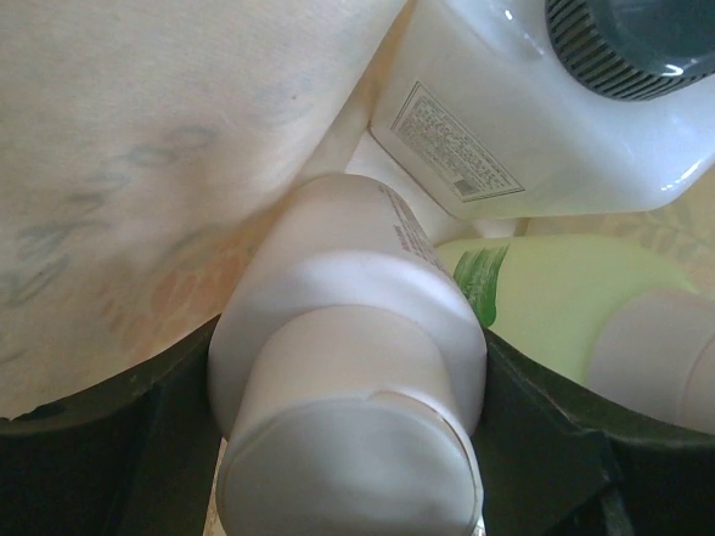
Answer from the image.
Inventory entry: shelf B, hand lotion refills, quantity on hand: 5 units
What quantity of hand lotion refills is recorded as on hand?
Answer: 5 units
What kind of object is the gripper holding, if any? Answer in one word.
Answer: Bottle
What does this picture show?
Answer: A black gripper holds a white capped bottle, with a pale green bottle and a translucent white container with a dark cap nearby.
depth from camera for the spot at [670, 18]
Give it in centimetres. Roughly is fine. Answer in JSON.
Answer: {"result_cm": 8}
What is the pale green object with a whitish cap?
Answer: A plastic bottle
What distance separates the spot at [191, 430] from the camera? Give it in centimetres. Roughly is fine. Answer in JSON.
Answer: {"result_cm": 11}
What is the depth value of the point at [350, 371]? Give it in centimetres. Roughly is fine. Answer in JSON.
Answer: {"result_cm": 8}
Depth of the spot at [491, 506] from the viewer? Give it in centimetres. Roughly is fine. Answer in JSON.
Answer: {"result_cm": 11}
